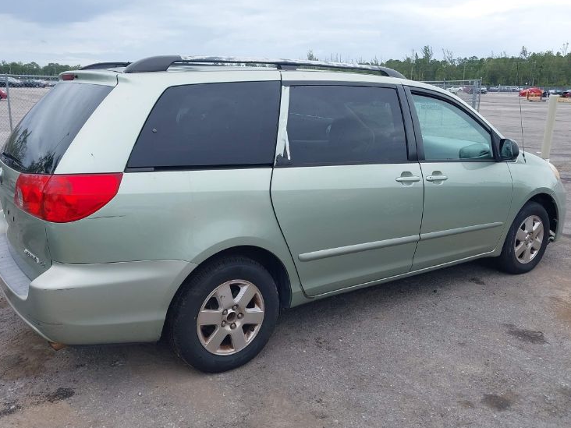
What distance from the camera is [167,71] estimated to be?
319 centimetres

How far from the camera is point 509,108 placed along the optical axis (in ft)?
124

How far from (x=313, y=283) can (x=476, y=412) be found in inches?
48.1

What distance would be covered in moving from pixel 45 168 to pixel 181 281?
0.93 metres

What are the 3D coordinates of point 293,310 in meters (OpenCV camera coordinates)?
(0.06, 0.74, 4.25)

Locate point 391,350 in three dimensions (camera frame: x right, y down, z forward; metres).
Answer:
(0.69, 0.90, 3.64)

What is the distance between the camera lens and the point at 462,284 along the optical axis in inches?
191

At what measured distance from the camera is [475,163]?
177 inches

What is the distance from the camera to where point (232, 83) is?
3.30 meters

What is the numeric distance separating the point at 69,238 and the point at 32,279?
0.47 m

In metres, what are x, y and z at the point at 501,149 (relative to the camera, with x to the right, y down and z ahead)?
(1.83, -0.55, 4.71)

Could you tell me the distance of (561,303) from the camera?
4.53m

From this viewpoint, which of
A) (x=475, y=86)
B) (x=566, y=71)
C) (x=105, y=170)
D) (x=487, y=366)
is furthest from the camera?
(x=566, y=71)

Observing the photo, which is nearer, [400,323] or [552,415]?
[552,415]

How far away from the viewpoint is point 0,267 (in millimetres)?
3320

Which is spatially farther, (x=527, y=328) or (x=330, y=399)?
(x=527, y=328)

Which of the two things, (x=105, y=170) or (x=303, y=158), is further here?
(x=303, y=158)

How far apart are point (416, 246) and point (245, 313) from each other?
1529mm

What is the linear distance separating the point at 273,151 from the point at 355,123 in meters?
0.77

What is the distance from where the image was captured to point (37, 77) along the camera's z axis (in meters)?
12.3

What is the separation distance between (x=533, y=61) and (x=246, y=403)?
270 feet

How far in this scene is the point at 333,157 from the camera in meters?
3.64

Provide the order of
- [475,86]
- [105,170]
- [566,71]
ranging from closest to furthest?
[105,170] < [475,86] < [566,71]
